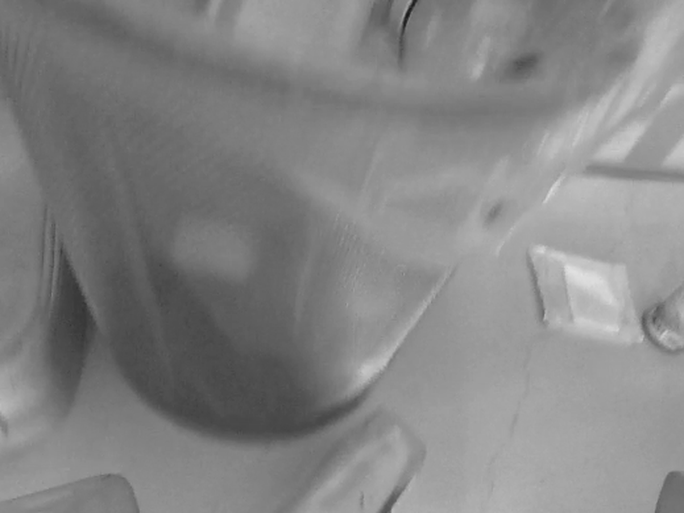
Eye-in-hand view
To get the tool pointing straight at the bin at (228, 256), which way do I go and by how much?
Left: 2.4 inches / up: 0.2 inches
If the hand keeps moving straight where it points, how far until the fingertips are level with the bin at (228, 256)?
4.4 inches
